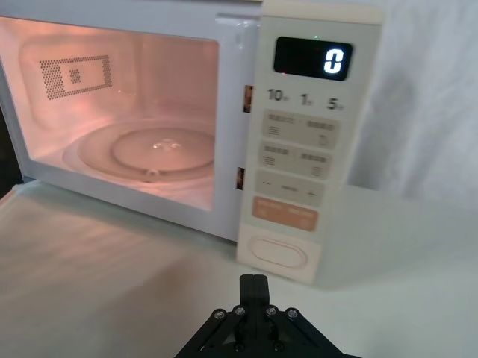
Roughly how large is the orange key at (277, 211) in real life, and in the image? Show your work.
True size ≈ 5.9 cm
Opposite edges: (252, 205), (317, 222)
Size in pixels = √((317 - 252)² + (222 - 205)²) = 67 px
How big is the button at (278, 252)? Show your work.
True size ≈ 5.7 cm
Opposite edges: (250, 243), (306, 262)
Size in pixels = √((306 - 250)² + (262 - 243)²) = 59 px
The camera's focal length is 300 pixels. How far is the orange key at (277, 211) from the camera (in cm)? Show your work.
Depth = focal length · true size / size in pixels = 300 · 5.9 / 67 = 26.4 cm
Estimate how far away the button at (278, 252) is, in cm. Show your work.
Depth = focal length · true size / size in pixels = 300 · 5.7 / 59 = 29.0 cm
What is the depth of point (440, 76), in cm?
46.7
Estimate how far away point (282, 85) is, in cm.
21.6
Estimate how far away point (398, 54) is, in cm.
47.2
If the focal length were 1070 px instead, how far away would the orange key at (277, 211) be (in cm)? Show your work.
Depth = focal length · true size / size in pixels = 1070 · 5.9 / 67 = 94.2 cm
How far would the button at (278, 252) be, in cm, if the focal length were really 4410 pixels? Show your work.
Depth = focal length · true size / size in pixels = 4410 · 5.7 / 59 = 426.1 cm
